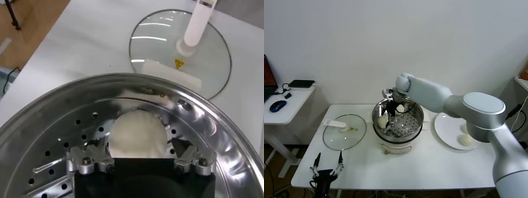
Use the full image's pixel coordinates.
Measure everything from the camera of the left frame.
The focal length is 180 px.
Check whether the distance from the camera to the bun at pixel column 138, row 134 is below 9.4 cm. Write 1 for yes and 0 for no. 0
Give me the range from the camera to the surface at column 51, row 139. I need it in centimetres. approximately 23.1 cm
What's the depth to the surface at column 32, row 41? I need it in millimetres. approximately 1289 mm
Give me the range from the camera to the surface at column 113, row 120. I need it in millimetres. approximately 249 mm
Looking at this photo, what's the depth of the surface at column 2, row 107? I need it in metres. approximately 0.382 m
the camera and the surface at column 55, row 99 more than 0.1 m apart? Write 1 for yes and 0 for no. 1
